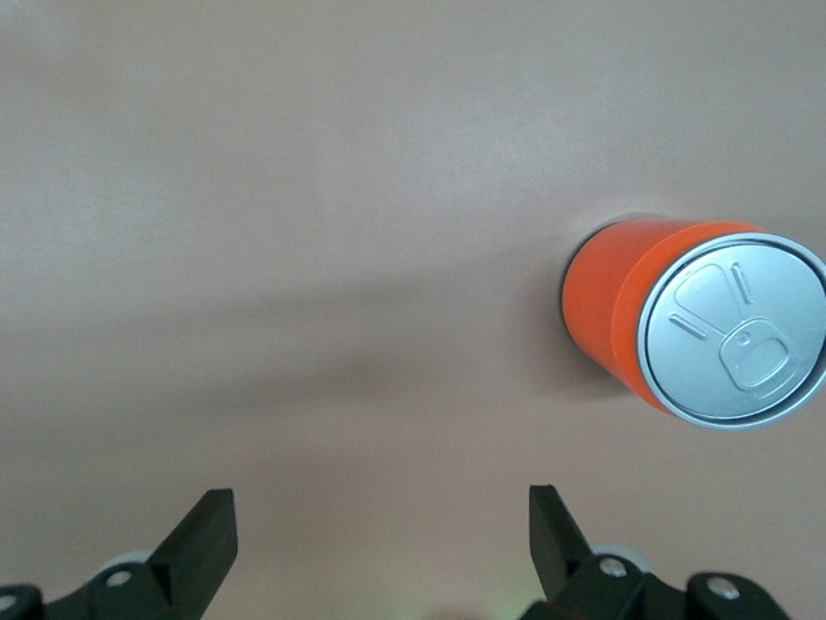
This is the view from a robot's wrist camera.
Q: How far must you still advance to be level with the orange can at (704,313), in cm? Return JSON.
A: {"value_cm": 23.8}
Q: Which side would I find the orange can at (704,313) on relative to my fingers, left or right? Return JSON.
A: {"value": "right"}
